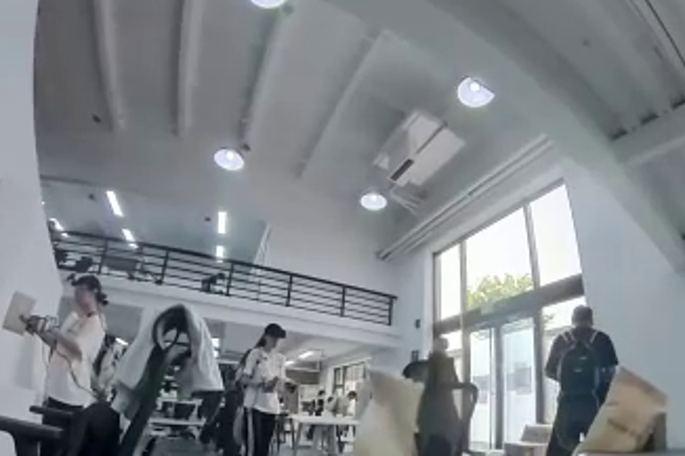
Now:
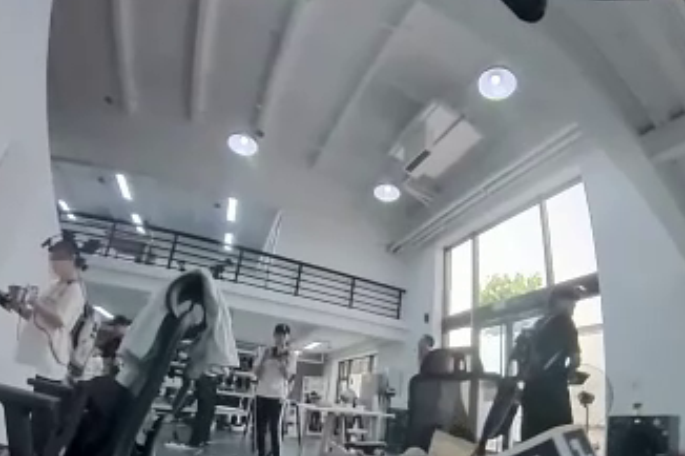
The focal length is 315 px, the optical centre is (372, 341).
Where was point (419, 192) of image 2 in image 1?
[405, 199]
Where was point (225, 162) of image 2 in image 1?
[213, 177]
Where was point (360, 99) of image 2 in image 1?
[343, 111]
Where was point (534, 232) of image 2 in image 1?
[520, 234]
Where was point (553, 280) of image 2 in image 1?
[540, 282]
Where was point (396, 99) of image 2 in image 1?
[378, 110]
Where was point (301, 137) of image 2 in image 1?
[287, 150]
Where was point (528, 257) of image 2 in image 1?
[515, 259]
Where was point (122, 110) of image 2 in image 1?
[110, 128]
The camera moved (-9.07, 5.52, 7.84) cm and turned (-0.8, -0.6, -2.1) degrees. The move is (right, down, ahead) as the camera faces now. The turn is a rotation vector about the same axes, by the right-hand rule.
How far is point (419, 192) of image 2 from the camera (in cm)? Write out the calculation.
Same point in image 1: (405, 199)
Lens distortion: too large to triangulate
Depth by eye ≈ 573.3 cm
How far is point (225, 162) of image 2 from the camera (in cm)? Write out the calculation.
Same point in image 1: (213, 177)
Lens distortion: too large to triangulate
Depth by eye ≈ 548.8 cm
